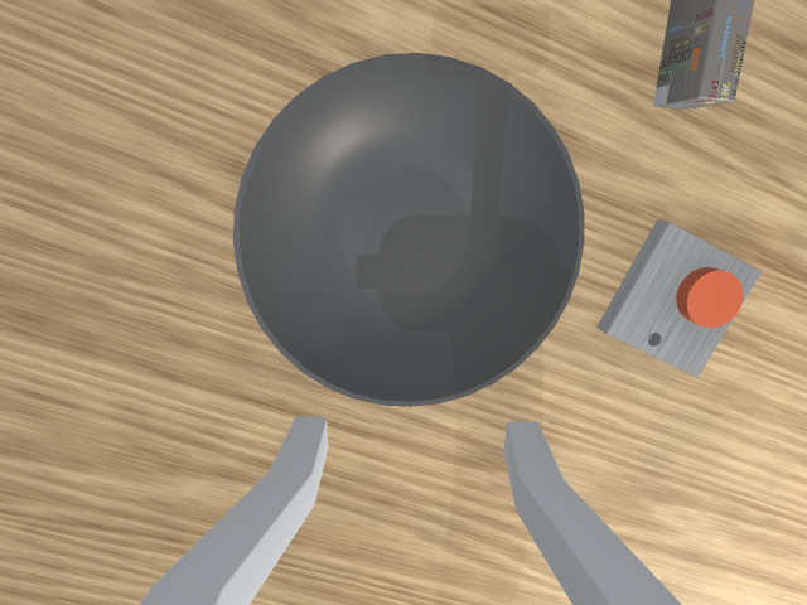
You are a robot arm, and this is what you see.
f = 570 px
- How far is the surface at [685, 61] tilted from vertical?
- About 0 deg.
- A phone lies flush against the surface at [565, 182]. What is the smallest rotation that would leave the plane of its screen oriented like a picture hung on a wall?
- About 23 deg.
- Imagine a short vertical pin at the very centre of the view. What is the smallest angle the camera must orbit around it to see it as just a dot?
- About 15 deg.
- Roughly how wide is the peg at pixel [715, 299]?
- About 3.6 cm.
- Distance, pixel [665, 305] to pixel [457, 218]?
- About 14.2 cm.
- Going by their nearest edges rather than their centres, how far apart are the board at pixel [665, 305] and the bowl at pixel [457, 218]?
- About 5.6 cm.
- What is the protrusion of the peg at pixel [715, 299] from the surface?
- About 1.2 cm.
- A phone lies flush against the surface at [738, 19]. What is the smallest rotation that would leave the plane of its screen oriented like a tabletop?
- About 0 deg.
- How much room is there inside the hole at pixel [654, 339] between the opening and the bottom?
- About 1.1 cm.
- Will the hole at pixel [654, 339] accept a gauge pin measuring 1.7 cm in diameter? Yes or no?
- No.
